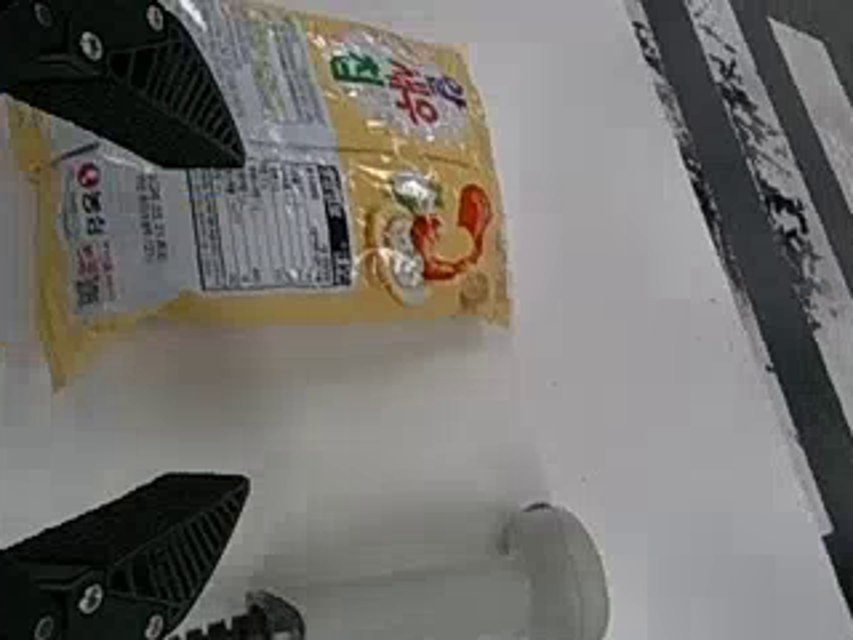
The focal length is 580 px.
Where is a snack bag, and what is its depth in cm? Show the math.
Pixel: (347, 233)
Edges: (39, 205), (488, 142)
Size in the image = sqrt((488 - 39)**2 + (205 - 142)**2) = 453 px
Actual size ~ 22.0 cm
Distance from the camera = focal length * actual size / size in the image = 580 * 22.0 / 453 = 28.2 cm
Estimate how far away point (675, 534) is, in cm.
37.5
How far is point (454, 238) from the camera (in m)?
0.294
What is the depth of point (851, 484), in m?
1.853
